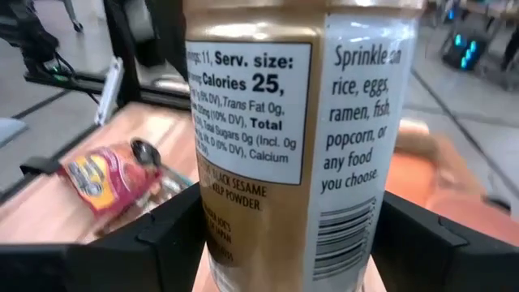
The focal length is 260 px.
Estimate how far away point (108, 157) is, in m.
0.408
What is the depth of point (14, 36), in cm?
59.0
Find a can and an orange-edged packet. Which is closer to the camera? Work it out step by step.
Can: at (300, 62), depth ≈ 5.3 cm
Orange-edged packet: at (107, 175), depth ≈ 38.7 cm
Depths: 5.3 < 38.7
Closer to the camera: can
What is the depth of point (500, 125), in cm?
267.2
